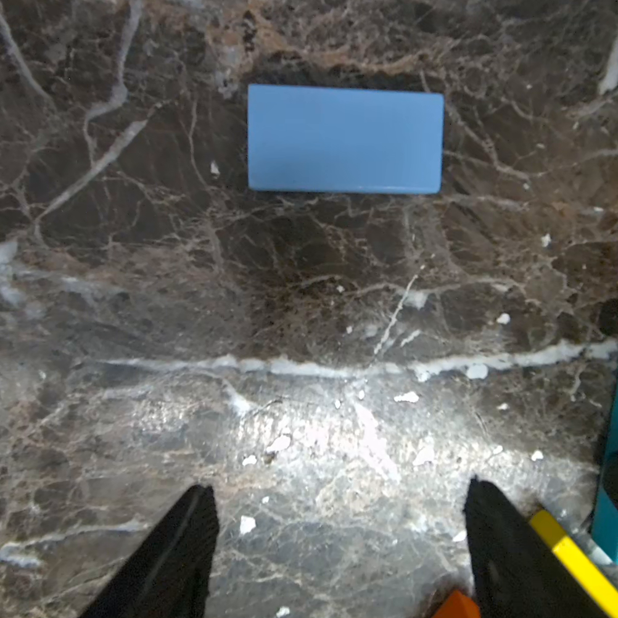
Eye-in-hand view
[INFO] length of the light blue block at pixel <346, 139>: 6.0 cm
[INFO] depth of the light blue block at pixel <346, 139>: 12.7 cm
